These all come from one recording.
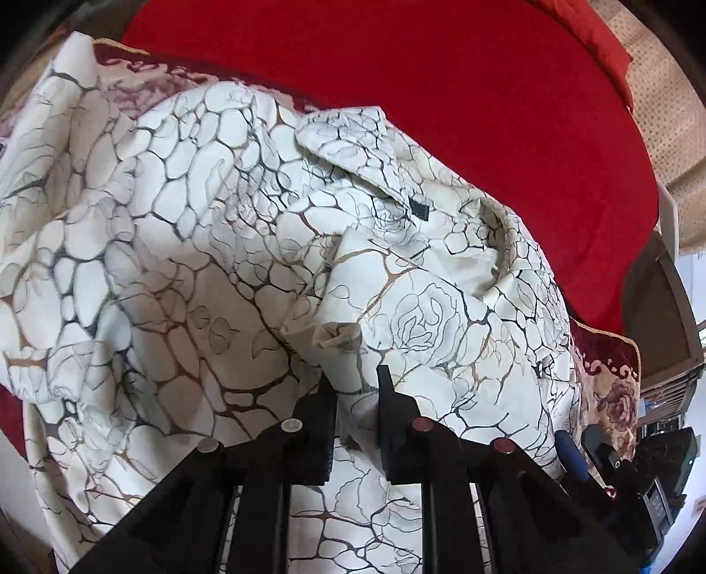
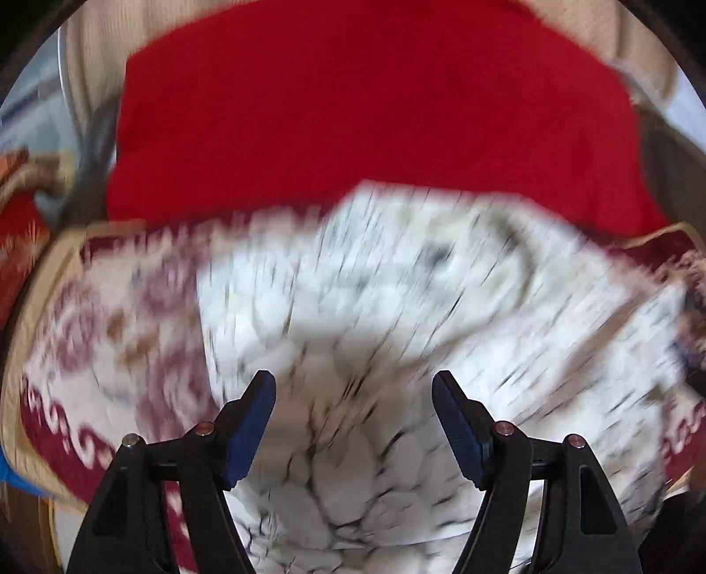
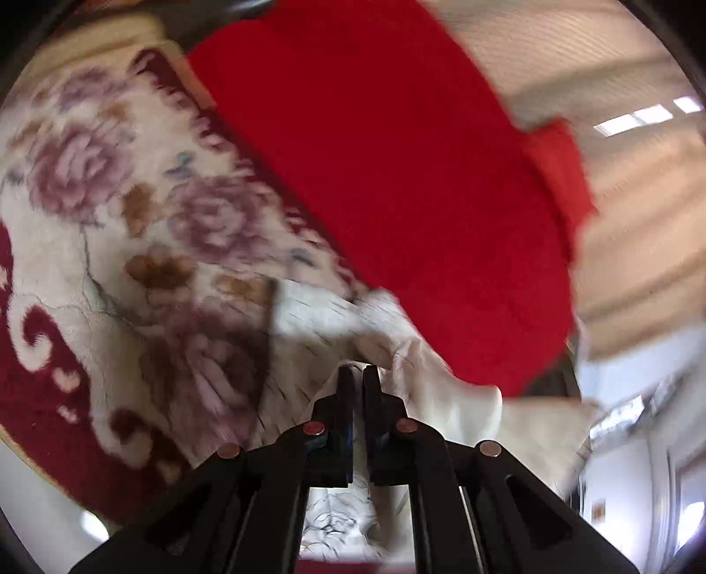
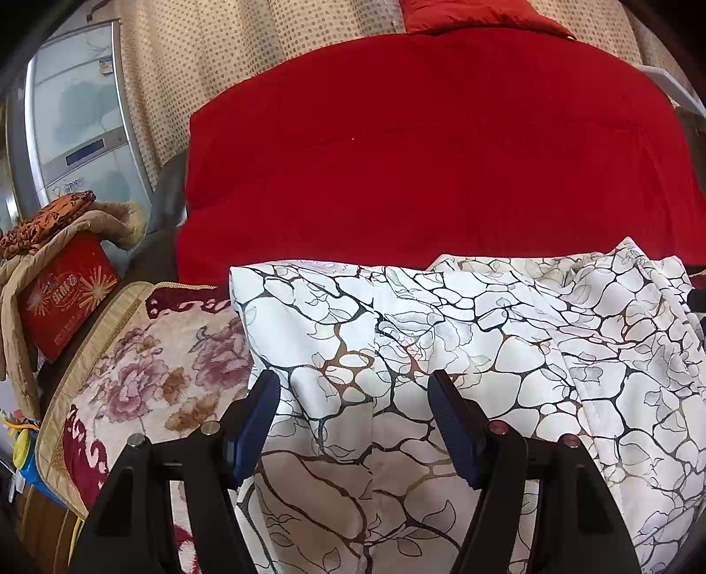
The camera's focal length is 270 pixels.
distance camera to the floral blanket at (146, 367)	31.8 centimetres
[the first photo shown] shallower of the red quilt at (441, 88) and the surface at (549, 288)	The surface at (549, 288)
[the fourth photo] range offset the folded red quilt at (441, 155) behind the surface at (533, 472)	31.9 centimetres
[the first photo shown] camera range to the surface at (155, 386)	8.7 centimetres
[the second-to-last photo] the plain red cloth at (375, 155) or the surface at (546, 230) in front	The plain red cloth at (375, 155)
